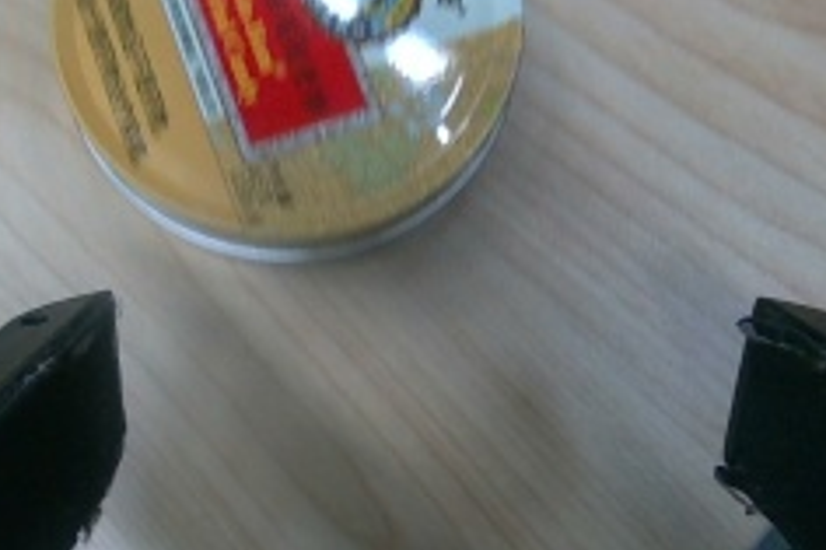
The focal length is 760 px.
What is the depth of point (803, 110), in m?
0.139
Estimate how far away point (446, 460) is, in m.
0.126
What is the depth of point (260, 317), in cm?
12.8
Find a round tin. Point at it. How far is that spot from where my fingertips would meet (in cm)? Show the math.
Where the fingertips would meet: at (408, 345), depth ≈ 11.2 cm
Round tin: at (292, 33), depth ≈ 11.3 cm
Ahead = object depth - fingertip depth = 11.3 - 11.2 = 0.1 cm
Right of the fingertips ≈ -1.7 cm
Down from the fingertips ≈ -4.6 cm
Total distance = √(ahead² + right² + down²) = √(0.1² + (-1.7)² + (-4.6)²) = 4.9 cm
